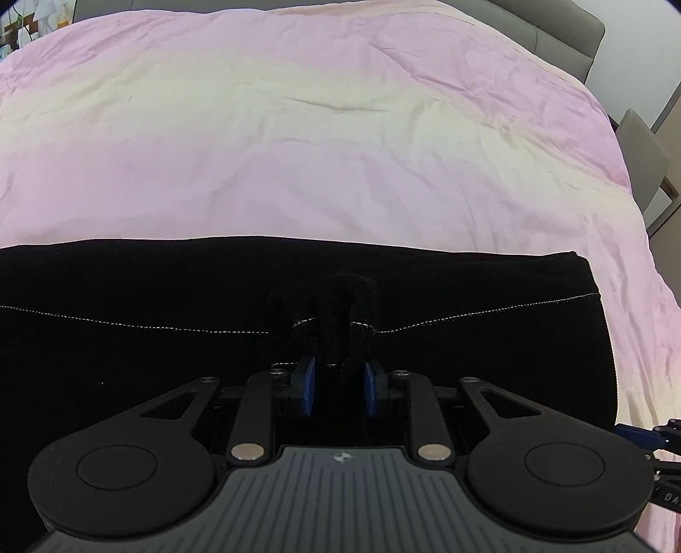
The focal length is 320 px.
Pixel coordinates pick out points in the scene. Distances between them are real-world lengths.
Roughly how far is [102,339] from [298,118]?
9.70 inches

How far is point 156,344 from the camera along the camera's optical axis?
0.140m

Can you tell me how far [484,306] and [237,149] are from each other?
212mm

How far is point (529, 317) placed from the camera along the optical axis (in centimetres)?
17.0

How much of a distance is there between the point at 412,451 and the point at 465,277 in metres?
0.131

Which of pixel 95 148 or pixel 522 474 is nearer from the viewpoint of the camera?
pixel 522 474

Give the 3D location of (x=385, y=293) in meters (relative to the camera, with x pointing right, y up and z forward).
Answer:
(0.022, -0.003, 0.162)

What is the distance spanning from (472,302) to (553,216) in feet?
0.787

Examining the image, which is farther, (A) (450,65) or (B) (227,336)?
(A) (450,65)

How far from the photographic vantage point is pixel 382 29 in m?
0.464

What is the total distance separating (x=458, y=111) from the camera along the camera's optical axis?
373 millimetres

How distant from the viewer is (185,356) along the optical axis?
0.143 metres

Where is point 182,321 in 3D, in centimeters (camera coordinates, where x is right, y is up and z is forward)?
(-8.1, -1.7, 14.7)

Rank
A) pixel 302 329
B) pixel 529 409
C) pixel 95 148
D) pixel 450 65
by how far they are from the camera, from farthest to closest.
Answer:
1. pixel 450 65
2. pixel 95 148
3. pixel 302 329
4. pixel 529 409

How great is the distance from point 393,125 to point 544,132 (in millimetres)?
369

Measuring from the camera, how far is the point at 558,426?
6.1cm

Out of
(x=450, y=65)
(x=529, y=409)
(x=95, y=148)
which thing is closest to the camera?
(x=529, y=409)

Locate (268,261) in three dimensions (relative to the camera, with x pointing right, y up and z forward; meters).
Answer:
(-0.039, 0.014, 0.165)

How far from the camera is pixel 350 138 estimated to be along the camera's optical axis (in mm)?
263

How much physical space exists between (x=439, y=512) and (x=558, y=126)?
691 mm

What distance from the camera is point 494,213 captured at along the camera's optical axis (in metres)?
0.270

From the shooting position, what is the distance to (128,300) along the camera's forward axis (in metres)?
0.141

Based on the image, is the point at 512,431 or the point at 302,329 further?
the point at 302,329
